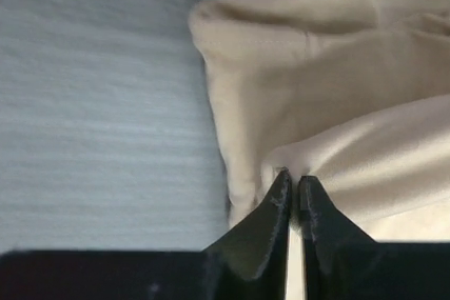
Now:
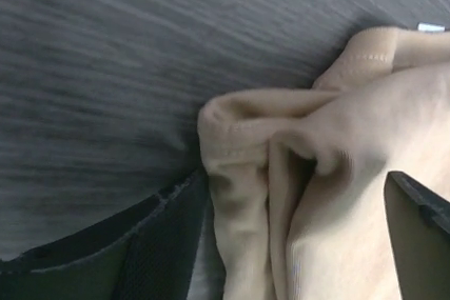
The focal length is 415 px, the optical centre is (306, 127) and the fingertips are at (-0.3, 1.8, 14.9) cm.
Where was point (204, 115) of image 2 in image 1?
[191, 13]
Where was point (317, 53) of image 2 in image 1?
out of view
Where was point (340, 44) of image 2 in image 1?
out of view
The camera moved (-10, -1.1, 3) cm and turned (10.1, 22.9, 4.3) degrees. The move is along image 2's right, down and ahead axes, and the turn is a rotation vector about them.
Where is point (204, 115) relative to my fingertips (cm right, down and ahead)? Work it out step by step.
In image 1: (191, 13)
Lens distortion: small
With the camera's turn undone = (191, 13) rotated by (-10.1, -22.9, -4.3) degrees = (-22, 90)
Disparity in x = -22 − 204 = -226 px
Pixels from centre = -22 − 306 = -328 px
Depth = (focal length × move right − pixels from centre × move ahead) / disparity = (415 × (-10) − (-328) × 3) / (-226) = (-4150 − (-984)) / (-226) = -3166 / (-226) = 14.0 cm
Right of the camera = (x − centre x) × depth / focal length = (204 − 306) × 14.0 / 415 = -3.4 cm
Down from the camera = (y − centre y) × depth / focal length = (115 − 127) × 14.0 / 415 = -0.4 cm
From the fingertips = (right, down, depth) − fingertips = (-3.4, -0.4, 14.0) − (-0.3, 1.8, 14.9) = (-3.1, -2.2, -0.9) cm
Would the fingertips close on that exact spot? no
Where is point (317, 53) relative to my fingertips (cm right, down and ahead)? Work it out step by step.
In image 1: out of view, so can't triangulate
Depth ≈ 17.7 cm
Right of the camera = (x − centre x) × depth / focal length = (317 − 306) × 17.7 / 415 = 0.5 cm
Down from the camera = (y − centre y) × depth / focal length = (53 − 127) × 17.7 / 415 = -3.2 cm
From the fingertips = (right, down, depth) − fingertips = (0.5, -3.2, 17.7) − (-0.3, 1.8, 14.9) = (0.8, -5.0, 2.8) cm
Would the fingertips close on that exact spot? no
